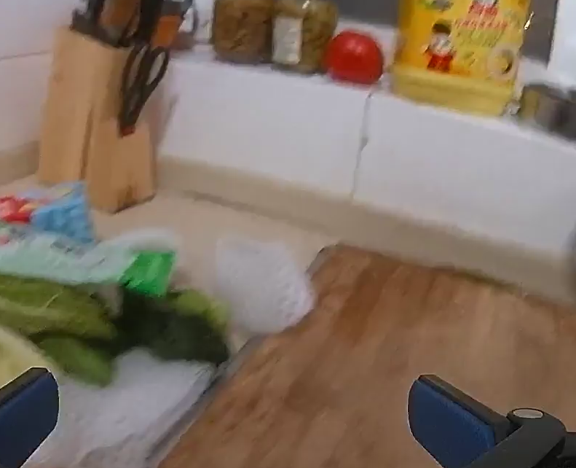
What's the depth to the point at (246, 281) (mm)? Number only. 410
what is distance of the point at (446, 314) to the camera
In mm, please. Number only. 467
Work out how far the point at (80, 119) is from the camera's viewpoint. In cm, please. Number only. 59.7
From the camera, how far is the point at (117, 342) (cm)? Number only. 38.2
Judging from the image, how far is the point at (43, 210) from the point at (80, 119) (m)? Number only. 0.229
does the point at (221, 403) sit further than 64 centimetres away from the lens no
